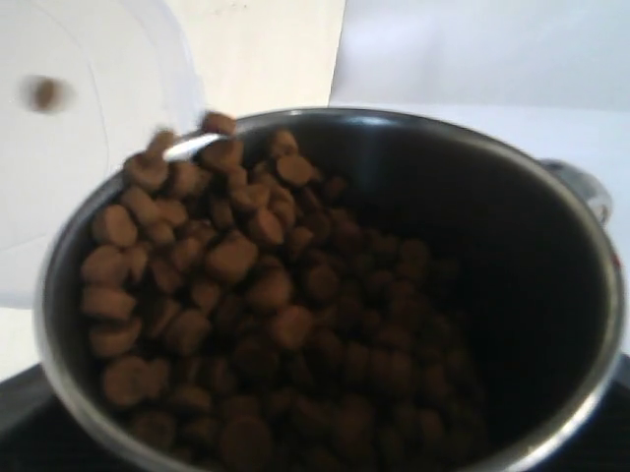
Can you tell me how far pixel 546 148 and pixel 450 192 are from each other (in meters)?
0.400

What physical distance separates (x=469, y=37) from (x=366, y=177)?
457 mm

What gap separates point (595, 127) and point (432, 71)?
6.70 inches

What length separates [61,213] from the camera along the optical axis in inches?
11.75

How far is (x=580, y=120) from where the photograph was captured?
44.7 centimetres

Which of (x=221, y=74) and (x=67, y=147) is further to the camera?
(x=221, y=74)

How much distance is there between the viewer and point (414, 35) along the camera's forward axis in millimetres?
542

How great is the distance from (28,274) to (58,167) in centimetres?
6.5

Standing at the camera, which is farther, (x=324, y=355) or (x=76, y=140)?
(x=76, y=140)

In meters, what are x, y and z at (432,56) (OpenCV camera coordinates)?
(0.129, -0.174, 0.529)

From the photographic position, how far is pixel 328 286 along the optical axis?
0.103 meters

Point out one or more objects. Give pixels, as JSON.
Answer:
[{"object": "kibble", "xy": [237, 285]}]

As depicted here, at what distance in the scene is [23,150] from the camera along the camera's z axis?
275 millimetres

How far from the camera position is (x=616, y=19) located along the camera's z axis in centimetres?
44.2

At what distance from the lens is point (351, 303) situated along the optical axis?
0.101 metres

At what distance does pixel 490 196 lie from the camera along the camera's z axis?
0.342 feet

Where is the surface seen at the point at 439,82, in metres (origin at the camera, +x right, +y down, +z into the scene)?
(0.134, -0.145, 0.522)

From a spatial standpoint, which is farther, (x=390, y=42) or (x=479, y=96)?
(x=390, y=42)
